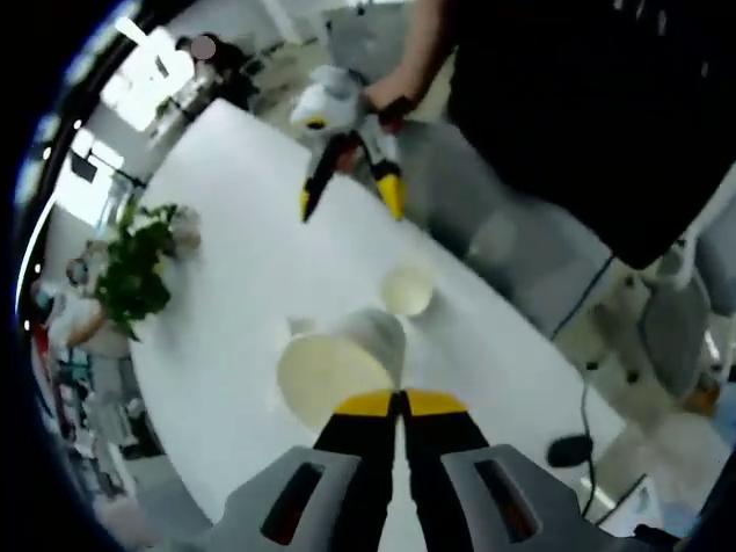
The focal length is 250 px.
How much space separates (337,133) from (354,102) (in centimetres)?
5.9

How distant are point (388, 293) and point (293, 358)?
217 millimetres

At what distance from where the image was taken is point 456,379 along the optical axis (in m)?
0.343

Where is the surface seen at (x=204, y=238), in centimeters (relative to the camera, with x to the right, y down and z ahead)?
(-50.8, -11.8, 63.6)

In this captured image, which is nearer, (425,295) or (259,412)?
(425,295)

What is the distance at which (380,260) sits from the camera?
0.433 meters

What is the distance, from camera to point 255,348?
0.472 m

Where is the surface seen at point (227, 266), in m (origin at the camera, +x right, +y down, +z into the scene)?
(-0.362, -0.027, 0.561)

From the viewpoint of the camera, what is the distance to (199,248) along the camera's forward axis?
632 mm

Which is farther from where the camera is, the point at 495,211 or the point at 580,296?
the point at 495,211

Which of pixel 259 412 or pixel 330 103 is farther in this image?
pixel 259 412

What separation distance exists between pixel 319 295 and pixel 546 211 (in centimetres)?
39.2

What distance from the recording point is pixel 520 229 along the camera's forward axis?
0.932ft

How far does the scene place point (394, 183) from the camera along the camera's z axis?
0.784ft

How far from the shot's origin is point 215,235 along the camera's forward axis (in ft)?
2.022

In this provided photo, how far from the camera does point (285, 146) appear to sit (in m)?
0.619

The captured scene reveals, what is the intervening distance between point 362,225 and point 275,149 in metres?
0.428

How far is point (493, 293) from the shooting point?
35.9 centimetres

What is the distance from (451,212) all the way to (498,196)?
0.102 meters

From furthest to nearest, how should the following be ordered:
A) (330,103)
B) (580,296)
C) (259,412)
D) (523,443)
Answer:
(259,412) → (523,443) → (580,296) → (330,103)

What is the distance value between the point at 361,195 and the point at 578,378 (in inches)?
21.08

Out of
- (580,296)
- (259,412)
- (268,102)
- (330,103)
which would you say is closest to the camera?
(330,103)

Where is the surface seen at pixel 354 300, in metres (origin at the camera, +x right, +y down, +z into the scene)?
(-0.024, 0.043, 0.429)
